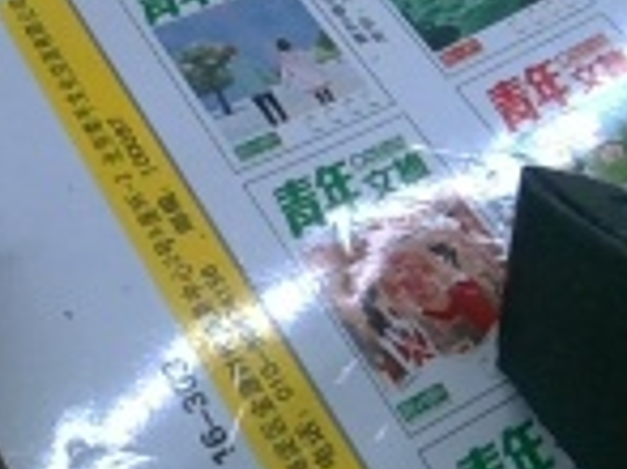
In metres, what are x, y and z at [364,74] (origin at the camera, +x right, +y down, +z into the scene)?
(0.006, -0.020, 0.119)

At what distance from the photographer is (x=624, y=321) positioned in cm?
8.2

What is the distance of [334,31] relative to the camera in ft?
0.383

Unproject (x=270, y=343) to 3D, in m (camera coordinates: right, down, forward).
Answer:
(-0.005, 0.011, 0.094)

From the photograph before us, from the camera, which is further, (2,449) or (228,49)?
(228,49)

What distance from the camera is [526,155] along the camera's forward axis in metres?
0.109

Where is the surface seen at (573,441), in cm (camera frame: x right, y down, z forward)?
(2.2, 1.8, 8.9)

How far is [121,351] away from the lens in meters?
0.090

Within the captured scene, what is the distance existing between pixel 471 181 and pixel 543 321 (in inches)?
0.81

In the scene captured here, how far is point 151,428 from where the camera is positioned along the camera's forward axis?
87 millimetres

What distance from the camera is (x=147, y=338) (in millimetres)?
91

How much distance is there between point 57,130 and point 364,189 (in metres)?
0.034

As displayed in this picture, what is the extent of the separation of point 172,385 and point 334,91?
0.042 m

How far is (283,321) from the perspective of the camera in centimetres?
9.5

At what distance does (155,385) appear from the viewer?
8.9 centimetres

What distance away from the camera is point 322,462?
0.090 m

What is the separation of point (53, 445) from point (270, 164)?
0.038m

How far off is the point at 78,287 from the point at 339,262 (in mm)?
27

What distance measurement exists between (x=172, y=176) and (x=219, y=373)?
0.073 ft

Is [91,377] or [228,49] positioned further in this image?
[228,49]
